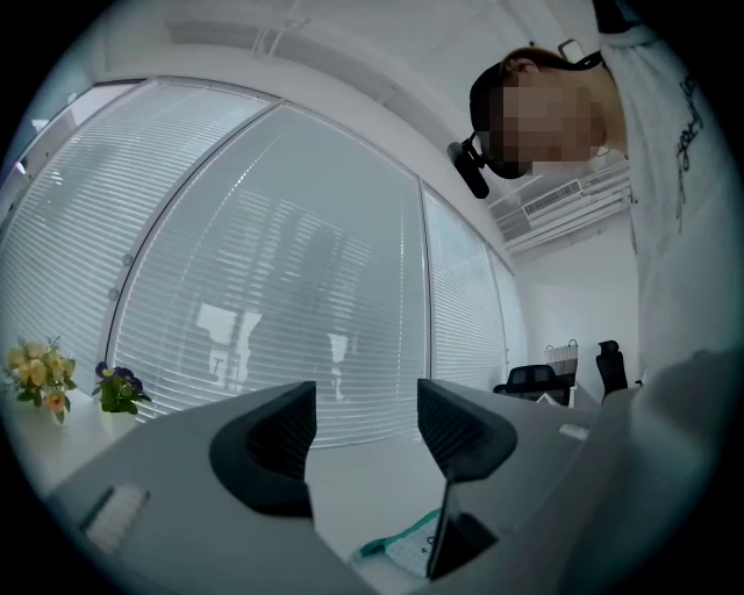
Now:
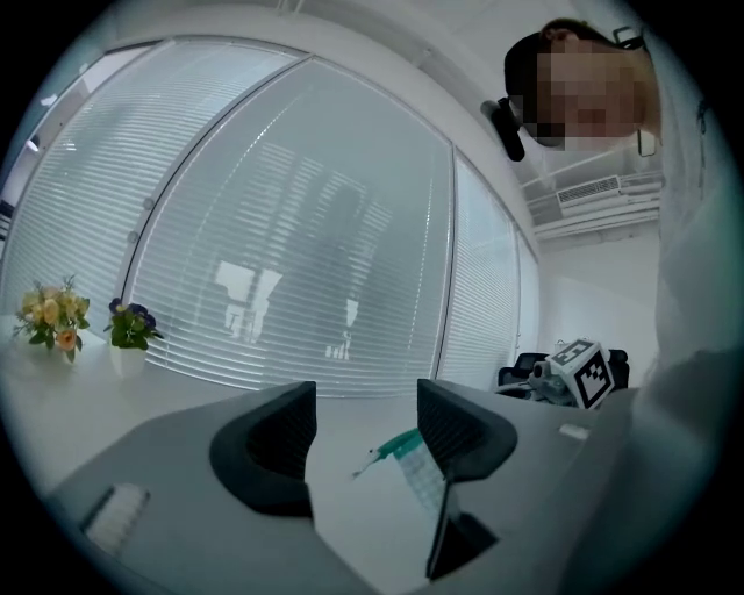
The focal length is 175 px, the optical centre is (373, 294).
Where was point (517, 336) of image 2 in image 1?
[506, 351]
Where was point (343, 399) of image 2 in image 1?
[335, 435]
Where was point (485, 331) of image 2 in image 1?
[471, 350]
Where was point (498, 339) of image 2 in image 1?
[486, 357]
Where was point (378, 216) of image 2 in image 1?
[355, 252]
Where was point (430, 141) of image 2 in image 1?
[401, 174]
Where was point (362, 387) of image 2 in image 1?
[353, 422]
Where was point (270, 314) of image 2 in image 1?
[254, 355]
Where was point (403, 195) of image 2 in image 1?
[378, 229]
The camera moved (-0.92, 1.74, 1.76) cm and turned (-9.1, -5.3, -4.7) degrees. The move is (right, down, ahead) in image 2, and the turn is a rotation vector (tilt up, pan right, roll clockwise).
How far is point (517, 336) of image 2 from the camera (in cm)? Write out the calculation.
Match in image 1: (506, 351)
Lens distortion: too large to triangulate
Estimated depth ≈ 127.6 cm
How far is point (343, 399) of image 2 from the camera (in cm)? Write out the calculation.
Match in image 1: (335, 435)
Lens distortion: too large to triangulate
Estimated depth ≈ 49.0 cm
